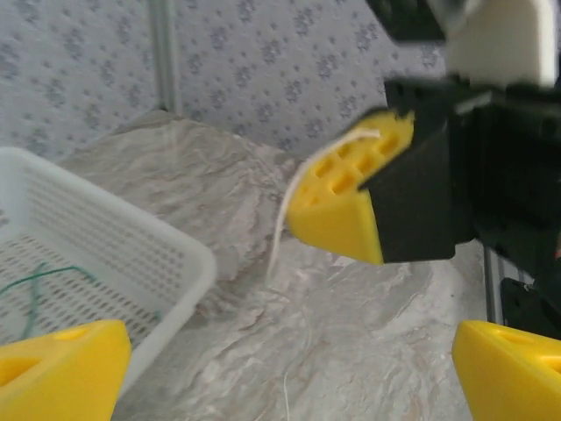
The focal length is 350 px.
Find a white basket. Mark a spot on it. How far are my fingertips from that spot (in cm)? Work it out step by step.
Where the fingertips would meet: pixel (289, 340), depth ≈ 9.3 cm
White basket: pixel (152, 272), depth ≈ 38.0 cm
Ahead = object depth - fingertip depth = 38.0 - 9.3 = 28.7 cm
Right of the fingertips ≈ -14.7 cm
Down from the fingertips ≈ 3.3 cm
Total distance = √(ahead² + right² + down²) = √(28.7² + (-14.7)² + 3.3²) = 32.4 cm
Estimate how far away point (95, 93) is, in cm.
63.4
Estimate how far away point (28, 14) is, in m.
0.48
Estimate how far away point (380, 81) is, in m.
0.62
